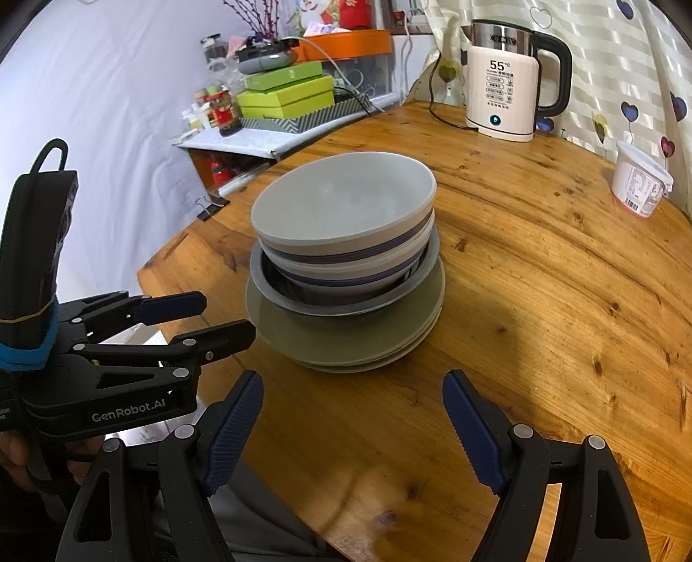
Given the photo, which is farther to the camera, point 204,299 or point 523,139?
point 523,139

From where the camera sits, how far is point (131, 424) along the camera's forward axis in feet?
0.258

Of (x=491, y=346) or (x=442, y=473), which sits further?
(x=491, y=346)

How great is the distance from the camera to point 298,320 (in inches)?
7.35

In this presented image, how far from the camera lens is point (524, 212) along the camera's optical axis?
0.275 meters

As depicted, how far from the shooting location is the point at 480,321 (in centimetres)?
19.9

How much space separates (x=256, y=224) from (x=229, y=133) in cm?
71.6

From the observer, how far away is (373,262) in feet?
0.450

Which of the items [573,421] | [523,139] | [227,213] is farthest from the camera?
[523,139]

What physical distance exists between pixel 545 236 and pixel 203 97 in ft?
3.800

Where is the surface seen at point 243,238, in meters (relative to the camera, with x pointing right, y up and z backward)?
(-0.123, 0.053, -0.320)

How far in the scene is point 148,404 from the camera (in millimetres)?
84

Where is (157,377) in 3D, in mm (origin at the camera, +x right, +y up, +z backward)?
(-77, -38, -91)

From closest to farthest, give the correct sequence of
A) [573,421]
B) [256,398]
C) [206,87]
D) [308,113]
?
[256,398]
[573,421]
[308,113]
[206,87]

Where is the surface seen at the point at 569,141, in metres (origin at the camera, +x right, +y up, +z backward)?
(0.499, 0.328, -0.425)

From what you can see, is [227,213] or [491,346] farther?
[227,213]

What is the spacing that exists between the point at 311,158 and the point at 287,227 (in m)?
0.320

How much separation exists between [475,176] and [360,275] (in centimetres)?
29.2

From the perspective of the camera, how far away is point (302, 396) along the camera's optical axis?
18.5 centimetres

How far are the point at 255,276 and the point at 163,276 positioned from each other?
0.723 feet

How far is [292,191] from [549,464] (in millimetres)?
201

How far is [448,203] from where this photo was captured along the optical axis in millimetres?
301

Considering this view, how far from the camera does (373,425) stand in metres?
0.164
